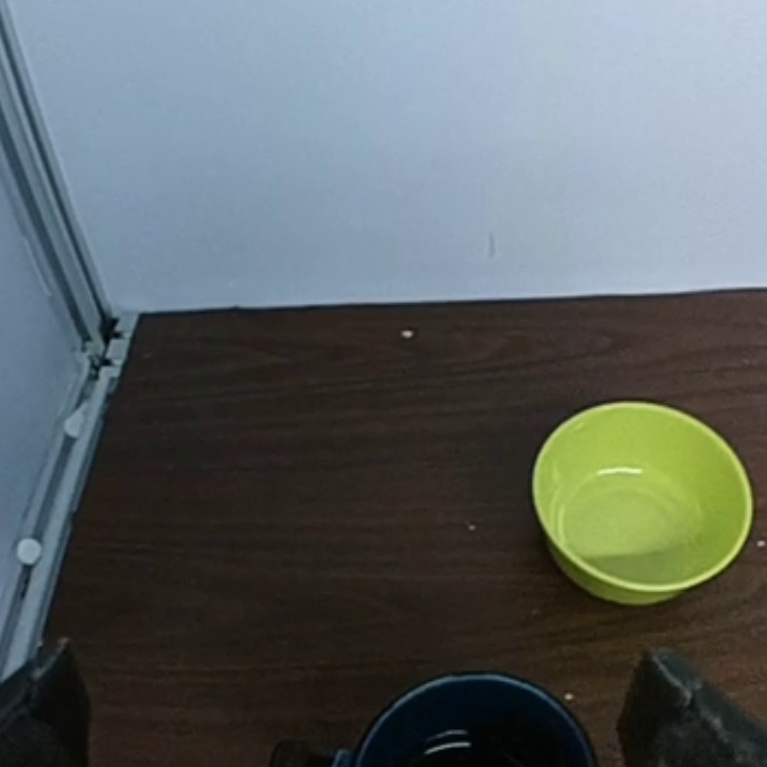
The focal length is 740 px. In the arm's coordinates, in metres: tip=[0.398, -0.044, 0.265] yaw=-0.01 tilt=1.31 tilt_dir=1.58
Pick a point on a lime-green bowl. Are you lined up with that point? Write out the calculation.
Lime-green bowl: pixel (643, 498)
Where the gripper would land, going straight down: below the image
Offset right in the image ~ 0.144 m
Offset up in the image ~ 0.192 m
Image right, in the arm's axes = (cos(yaw), sin(yaw)) = (cos(-0.01), sin(-0.01)) = (1.000, -0.010)
Image up, in the arm's axes = (-sin(yaw), cos(yaw)) = (0.010, 1.000)
Move = offset right * image right + offset up * image up = 0.144 * (1.000, -0.010) + 0.192 * (0.010, 1.000) = (0.146, 0.191) m
Goal = tip + move = (0.398, -0.044) + (0.146, 0.191) = (0.544, 0.147) m
Length of the move = sqrt(0.146**2 + 0.191**2) = 0.240 m
Lined up (within 0.02 m)? 0.240 >= 0.02, so no
